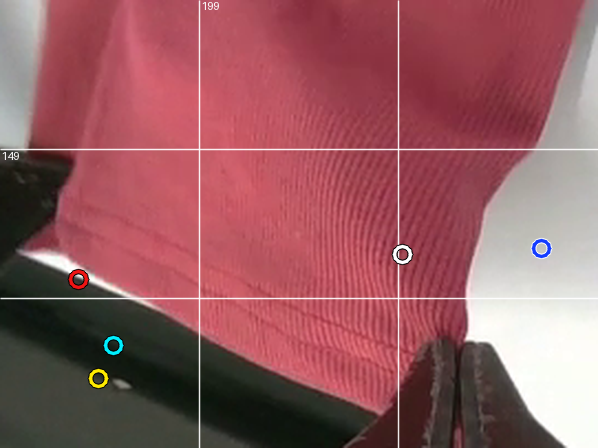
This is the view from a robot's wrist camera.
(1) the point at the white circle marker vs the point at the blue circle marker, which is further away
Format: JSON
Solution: {"estimate": "point at the blue circle marker"}
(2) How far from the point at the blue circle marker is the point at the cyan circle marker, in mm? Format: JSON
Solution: {"estimate_mm": 190}
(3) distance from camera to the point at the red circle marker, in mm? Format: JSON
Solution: {"estimate_mm": 347}
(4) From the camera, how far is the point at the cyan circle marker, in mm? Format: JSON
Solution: {"estimate_mm": 341}
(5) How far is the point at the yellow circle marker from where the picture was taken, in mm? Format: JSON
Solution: {"estimate_mm": 347}
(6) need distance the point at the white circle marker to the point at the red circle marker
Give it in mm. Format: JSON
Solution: {"estimate_mm": 197}
